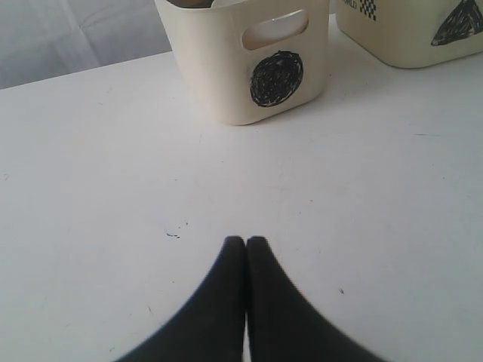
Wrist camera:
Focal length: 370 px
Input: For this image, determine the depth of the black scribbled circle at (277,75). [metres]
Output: 0.43 m.
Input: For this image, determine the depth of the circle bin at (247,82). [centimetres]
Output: 42 cm or so.
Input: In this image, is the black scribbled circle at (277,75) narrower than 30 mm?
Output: no
